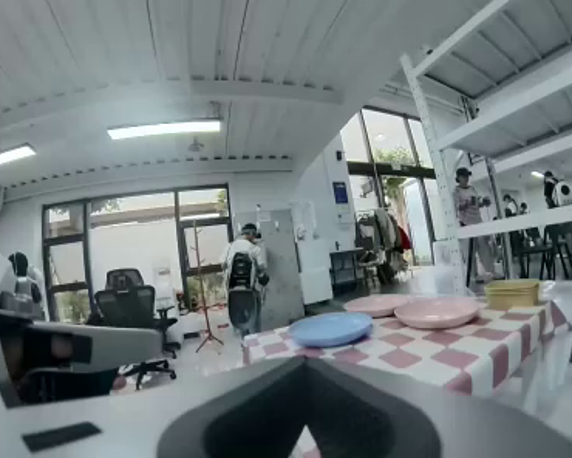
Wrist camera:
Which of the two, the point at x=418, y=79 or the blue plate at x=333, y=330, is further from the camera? point at x=418, y=79
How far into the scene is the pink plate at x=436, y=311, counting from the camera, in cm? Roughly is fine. 61
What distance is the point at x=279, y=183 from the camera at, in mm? 4182
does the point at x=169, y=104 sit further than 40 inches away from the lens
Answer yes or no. Yes
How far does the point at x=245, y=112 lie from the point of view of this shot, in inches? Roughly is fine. 107
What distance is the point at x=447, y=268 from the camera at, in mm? 4156
